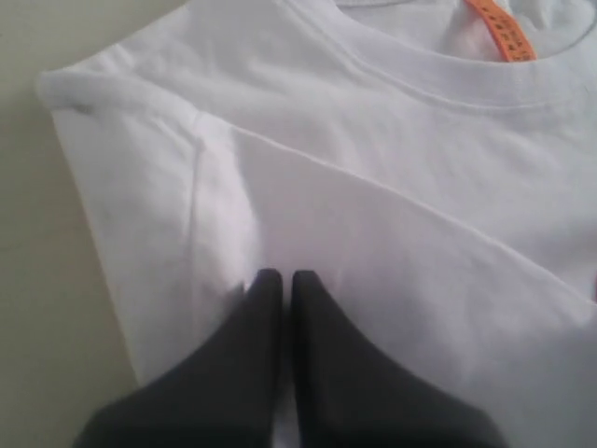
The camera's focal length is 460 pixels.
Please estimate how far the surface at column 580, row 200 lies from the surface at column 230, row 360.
0.139 m

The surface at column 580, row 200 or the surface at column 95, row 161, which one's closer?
the surface at column 95, row 161

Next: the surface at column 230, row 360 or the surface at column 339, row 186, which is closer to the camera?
the surface at column 230, row 360

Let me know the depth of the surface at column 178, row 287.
0.126 m

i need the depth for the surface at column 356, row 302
0.137 m

